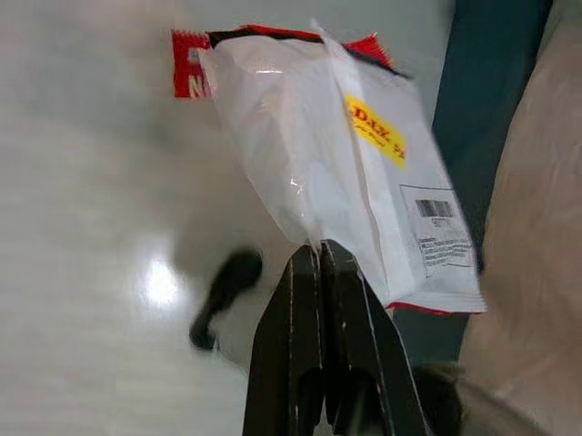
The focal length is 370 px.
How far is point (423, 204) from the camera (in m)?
0.163
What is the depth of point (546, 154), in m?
0.540
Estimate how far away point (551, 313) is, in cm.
48.3
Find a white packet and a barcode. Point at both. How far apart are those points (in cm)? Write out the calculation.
White packet: pixel (330, 182), depth ≈ 12.5 cm
Barcode: pixel (431, 208), depth ≈ 16.6 cm
Gap across the image ≈ 5.0 cm
Depth gap = 16.6 − 12.5 = 4.1 cm
Distance = √(gap across the image² + depth gap²) = √(5.0² + 4.1²) = 6.5 cm
